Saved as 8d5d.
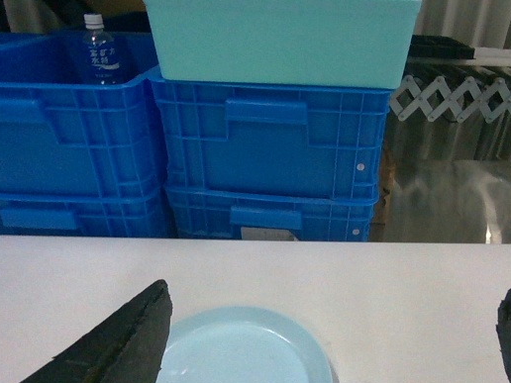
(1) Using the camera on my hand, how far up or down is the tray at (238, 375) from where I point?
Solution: down 24.9 centimetres
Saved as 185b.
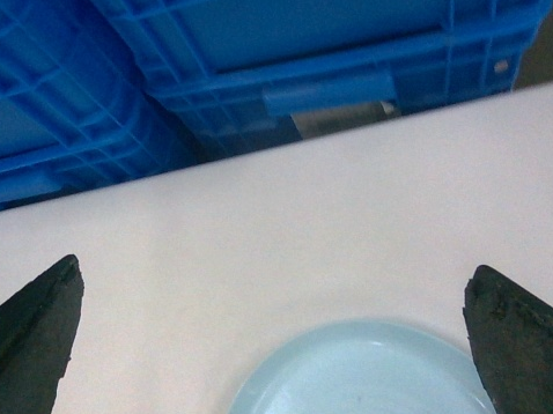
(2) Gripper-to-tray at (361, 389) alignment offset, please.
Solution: right 7.0 centimetres / down 18.7 centimetres
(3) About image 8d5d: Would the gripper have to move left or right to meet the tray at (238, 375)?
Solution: left
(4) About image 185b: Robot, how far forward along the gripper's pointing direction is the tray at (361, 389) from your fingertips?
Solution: 10.1 centimetres
